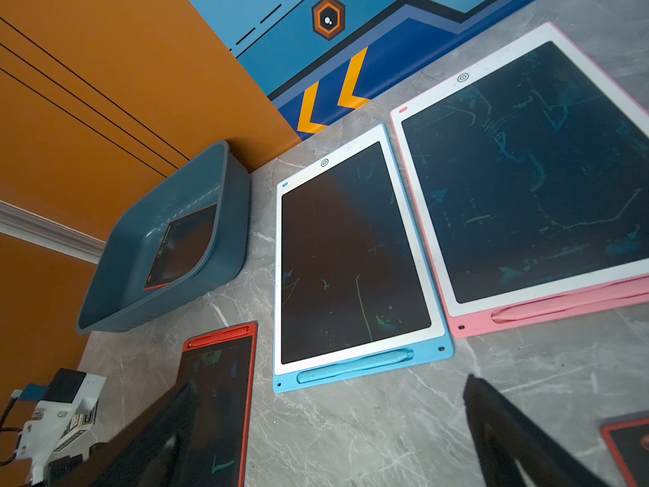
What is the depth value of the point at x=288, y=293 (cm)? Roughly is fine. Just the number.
35
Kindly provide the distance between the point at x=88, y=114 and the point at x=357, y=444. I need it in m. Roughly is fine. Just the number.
0.58
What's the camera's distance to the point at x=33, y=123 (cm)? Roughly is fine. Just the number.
45
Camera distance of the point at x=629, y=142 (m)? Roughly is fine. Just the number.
0.21
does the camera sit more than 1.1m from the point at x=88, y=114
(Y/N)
N
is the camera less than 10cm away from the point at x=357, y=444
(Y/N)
N
